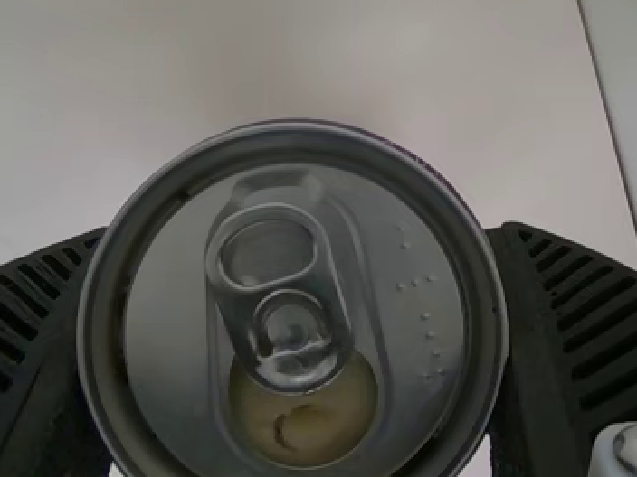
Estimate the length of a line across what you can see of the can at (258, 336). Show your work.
True size ≈ 5.3 cm
Edges: (78, 336), (505, 336)
Size in the image = 505 - 78 = 427 px
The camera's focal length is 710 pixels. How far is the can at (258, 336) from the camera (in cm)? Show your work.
Distance = focal length * true size / size in the image = 710 * 5.3 / 427 = 8.8 cm
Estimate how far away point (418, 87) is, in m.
0.260
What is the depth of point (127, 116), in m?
0.253
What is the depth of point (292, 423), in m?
0.087
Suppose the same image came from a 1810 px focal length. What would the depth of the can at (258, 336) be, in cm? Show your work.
Distance = focal length * true size / size in the image = 1810 * 5.3 / 427 = 22.5 cm
